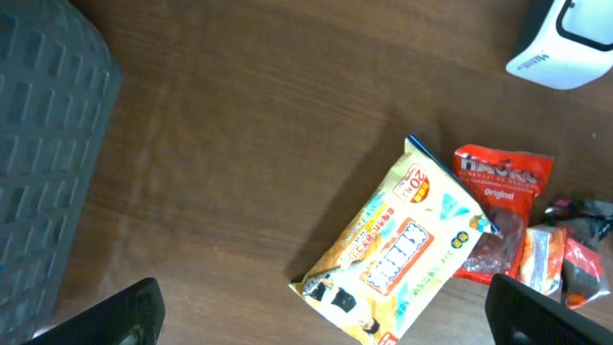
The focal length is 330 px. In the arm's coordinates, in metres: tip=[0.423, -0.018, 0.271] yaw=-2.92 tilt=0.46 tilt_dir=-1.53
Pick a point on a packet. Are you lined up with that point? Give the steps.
Packet: pixel (377, 278)
Where the gripper would land: (304, 206)
Gap right in the picture ~ 0.076 m
Gap up in the picture ~ -0.072 m
Picture right, in the arm's axes = (cos(yaw), sin(yaw)) = (cos(-2.92), sin(-2.92)) = (-0.976, -0.220)
Picture up, in the arm's axes = (-sin(yaw), cos(yaw)) = (0.220, -0.976)
Move = gap right * picture right + gap up * picture up = 0.076 * (-0.976, -0.220) + (-0.072) * (0.220, -0.976) = (-0.090, 0.054) m
Target = tip + move = (0.423, -0.018) + (-0.090, 0.054) = (0.333, 0.036) m
Distance to move = sqrt((-0.090)**2 + 0.054**2) = 0.105 m
Lined up (within 0.02 m)? 0.105 >= 0.02, so no
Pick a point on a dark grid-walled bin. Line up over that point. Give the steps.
Dark grid-walled bin: pixel (59, 69)
Where the gripper would land: (304, 206)
Gap right in the picture ~ -0.180 m
Gap up in the picture ~ 0.109 m
Picture right, in the arm's axes = (cos(yaw), sin(yaw)) = (cos(-2.92), sin(-2.92)) = (-0.976, -0.220)
Picture up, in the arm's axes = (-sin(yaw), cos(yaw)) = (0.220, -0.976)
Move = gap right * picture right + gap up * picture up = -0.180 * (-0.976, -0.220) + 0.109 * (0.220, -0.976) = (0.200, -0.067) m
Target = tip + move = (0.423, -0.018) + (0.200, -0.067) = (0.623, -0.085) m
Distance to move = sqrt(0.200**2 + (-0.067)**2) = 0.211 m
Lined up before the move (within 0.02 m)? 0.211 >= 0.02, so no
